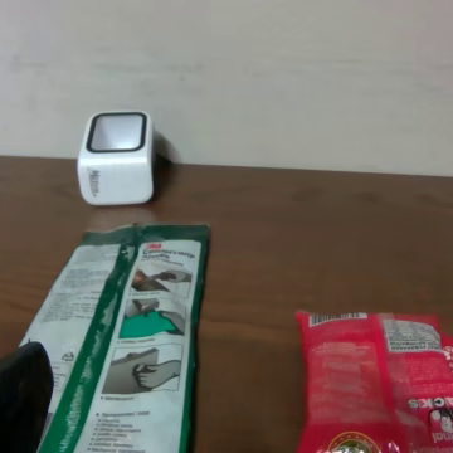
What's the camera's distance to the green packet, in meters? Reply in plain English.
About 0.320 meters.
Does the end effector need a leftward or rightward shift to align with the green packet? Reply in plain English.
Pretty sure it's left.
